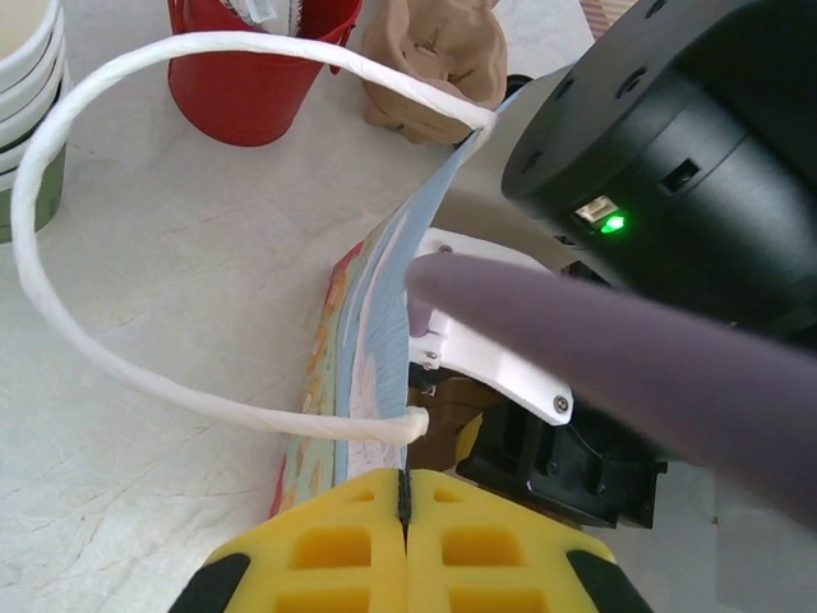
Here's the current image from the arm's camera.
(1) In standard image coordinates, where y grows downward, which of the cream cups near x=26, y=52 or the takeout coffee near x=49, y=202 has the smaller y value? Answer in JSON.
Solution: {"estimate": "the cream cups"}
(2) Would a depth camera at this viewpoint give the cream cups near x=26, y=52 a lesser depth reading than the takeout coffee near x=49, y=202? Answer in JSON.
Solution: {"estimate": "yes"}
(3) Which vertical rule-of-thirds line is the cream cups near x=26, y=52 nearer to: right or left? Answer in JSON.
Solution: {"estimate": "left"}
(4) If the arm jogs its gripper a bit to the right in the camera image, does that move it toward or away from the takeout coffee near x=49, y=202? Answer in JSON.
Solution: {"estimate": "away from"}
